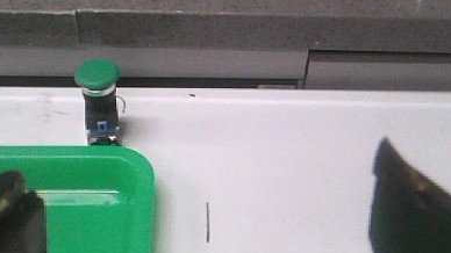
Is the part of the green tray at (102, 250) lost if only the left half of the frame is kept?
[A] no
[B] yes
[A]
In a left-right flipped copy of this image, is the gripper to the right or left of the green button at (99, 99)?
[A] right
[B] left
[B]
